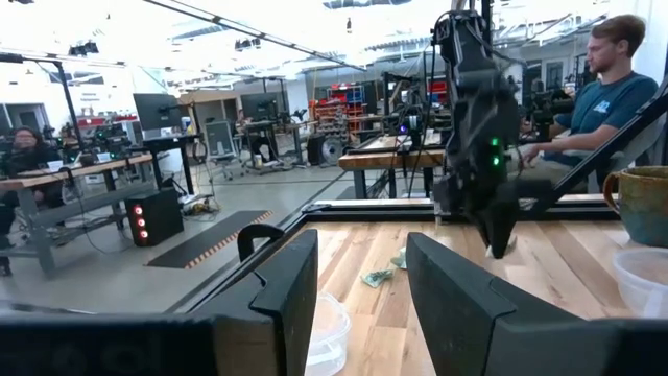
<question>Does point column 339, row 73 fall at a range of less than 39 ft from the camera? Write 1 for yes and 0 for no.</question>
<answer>1</answer>
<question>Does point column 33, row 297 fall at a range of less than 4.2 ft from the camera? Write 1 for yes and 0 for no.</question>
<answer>0</answer>
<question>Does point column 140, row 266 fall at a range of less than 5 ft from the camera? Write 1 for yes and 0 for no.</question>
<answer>0</answer>
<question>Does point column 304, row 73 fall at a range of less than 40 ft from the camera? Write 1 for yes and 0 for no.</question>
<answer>1</answer>
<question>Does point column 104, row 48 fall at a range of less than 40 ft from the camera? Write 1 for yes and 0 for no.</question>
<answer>1</answer>
